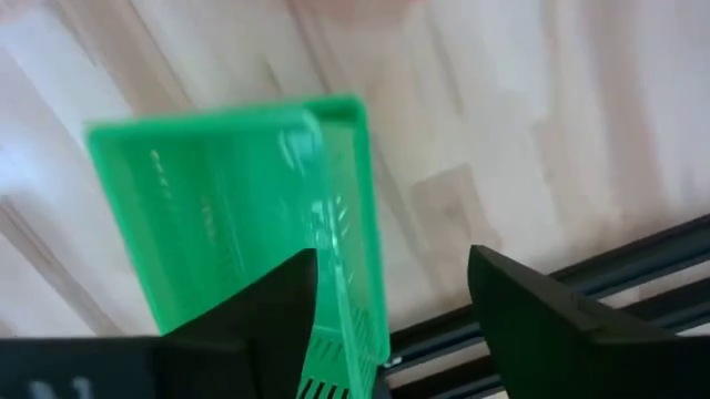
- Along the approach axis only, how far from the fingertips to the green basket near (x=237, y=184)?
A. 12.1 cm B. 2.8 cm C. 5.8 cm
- A
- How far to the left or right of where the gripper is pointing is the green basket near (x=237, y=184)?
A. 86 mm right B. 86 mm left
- B
